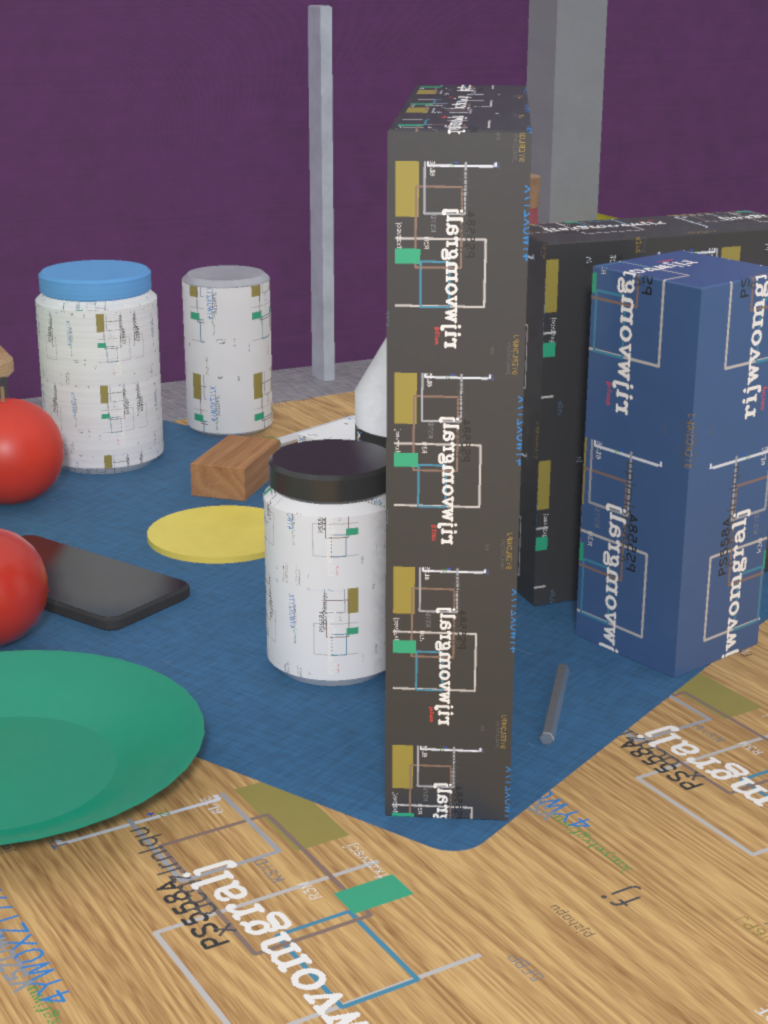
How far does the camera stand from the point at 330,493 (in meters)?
0.788

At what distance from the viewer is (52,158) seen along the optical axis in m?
3.799

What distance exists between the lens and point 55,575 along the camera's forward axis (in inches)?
37.26

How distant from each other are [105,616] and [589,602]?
0.873 feet

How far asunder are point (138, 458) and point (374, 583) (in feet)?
1.279

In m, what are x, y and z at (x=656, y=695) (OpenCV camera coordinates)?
(0.139, 0.093, 0.818)

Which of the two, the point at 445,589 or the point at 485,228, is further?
the point at 445,589

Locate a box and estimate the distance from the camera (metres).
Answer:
(675, 460), 0.803 metres

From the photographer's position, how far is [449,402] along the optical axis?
2.097ft

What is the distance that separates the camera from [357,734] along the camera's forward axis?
0.777 metres

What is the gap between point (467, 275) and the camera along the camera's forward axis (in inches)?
24.47

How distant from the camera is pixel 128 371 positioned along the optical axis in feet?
3.699

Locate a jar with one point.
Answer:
(101,363)

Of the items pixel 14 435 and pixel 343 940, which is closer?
pixel 343 940

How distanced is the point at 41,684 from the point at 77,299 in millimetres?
386

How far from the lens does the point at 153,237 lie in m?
3.964

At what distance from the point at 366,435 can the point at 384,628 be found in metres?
0.118

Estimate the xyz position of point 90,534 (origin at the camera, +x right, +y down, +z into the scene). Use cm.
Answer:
(-18.9, 1.4, 103.5)

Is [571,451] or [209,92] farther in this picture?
[209,92]
